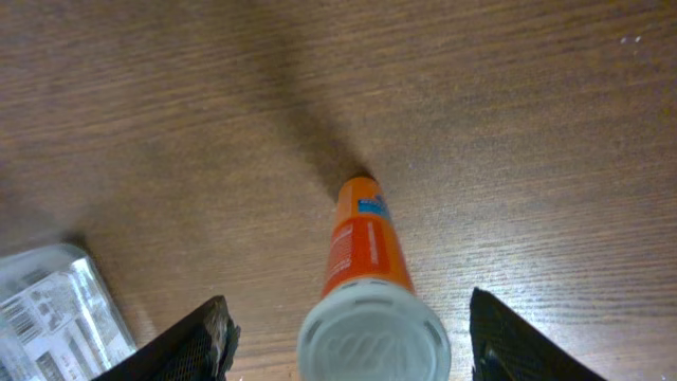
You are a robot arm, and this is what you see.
[request] Quick one: depth of the surface at (640, 107)?
[reply] 7.3 inches
[request] which one closer to camera, the surface at (548, 359) or the surface at (299, 302)?
[reply] The surface at (548, 359)
[request] How far off is the surface at (487, 273) from whoever took this picture?
[reply] 8.4 inches
[request] Need to know the nearer one: the surface at (318, 334) or the surface at (127, 282).
[reply] The surface at (318, 334)
[request] What is the depth value of the surface at (549, 362)?
[reply] 2.4 inches
